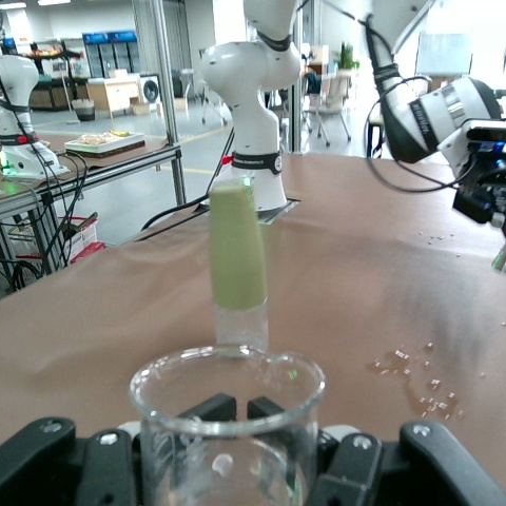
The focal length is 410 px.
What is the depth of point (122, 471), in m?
0.098
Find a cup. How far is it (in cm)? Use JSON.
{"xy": [230, 411], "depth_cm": 13.5}
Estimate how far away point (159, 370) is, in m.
0.131
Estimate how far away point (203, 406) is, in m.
0.127
